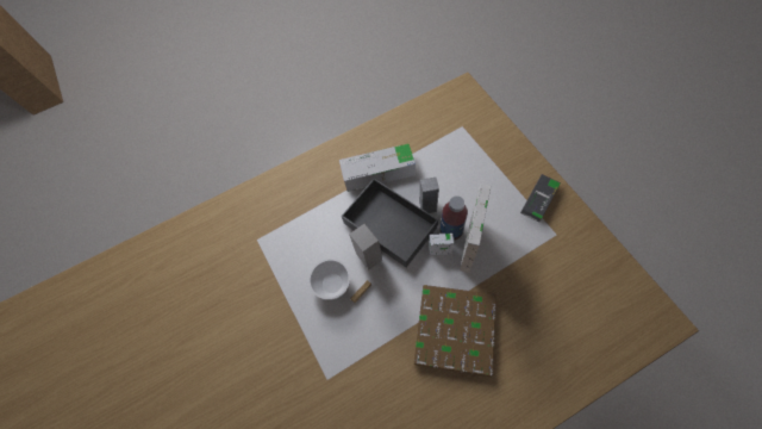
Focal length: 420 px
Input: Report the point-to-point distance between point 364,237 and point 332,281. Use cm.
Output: About 14.9 cm
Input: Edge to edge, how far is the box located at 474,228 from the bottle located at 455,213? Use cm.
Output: About 1.0 cm
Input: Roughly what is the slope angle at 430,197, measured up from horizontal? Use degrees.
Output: About 90 degrees
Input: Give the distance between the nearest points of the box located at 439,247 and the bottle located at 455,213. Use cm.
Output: About 1.0 cm
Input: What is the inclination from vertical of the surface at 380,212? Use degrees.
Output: About 90 degrees
